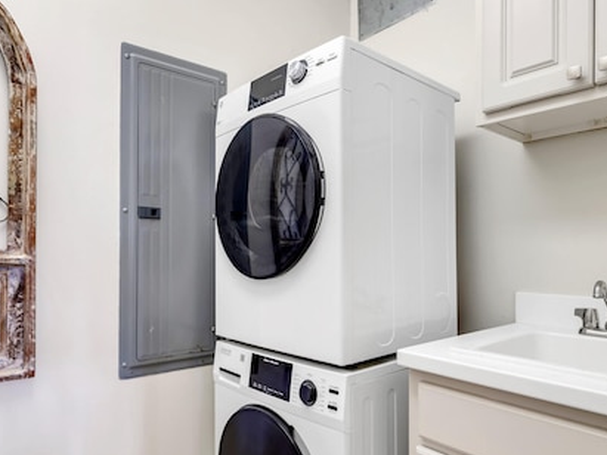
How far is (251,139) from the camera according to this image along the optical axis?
5.08 feet

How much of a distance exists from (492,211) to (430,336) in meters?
0.61

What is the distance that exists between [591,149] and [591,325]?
59cm

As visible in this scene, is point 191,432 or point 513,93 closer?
point 513,93

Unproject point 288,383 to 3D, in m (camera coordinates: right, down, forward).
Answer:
(-0.04, 0.47, 1.36)

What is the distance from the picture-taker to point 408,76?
150cm

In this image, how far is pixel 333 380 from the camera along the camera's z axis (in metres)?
1.24

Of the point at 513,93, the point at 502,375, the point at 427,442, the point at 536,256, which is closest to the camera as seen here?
the point at 502,375

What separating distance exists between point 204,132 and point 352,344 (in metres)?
1.08

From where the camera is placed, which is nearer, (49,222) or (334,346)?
(334,346)

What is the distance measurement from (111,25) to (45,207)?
0.69 meters

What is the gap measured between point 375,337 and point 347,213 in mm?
376

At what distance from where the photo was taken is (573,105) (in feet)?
4.33

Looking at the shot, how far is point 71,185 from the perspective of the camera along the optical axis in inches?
62.1

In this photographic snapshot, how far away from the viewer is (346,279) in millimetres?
1250

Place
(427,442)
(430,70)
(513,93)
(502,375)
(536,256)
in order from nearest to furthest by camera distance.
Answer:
(502,375) < (427,442) < (513,93) < (536,256) < (430,70)

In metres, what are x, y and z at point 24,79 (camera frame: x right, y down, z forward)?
(-0.86, -0.45, 1.47)

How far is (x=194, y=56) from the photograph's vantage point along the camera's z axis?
1890 mm

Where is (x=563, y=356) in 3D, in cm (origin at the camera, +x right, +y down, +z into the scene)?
(84, 42, 146)

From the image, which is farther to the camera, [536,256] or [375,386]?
[536,256]

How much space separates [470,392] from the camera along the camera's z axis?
109 centimetres

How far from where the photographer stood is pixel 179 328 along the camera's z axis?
177 centimetres

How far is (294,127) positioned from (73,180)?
791mm
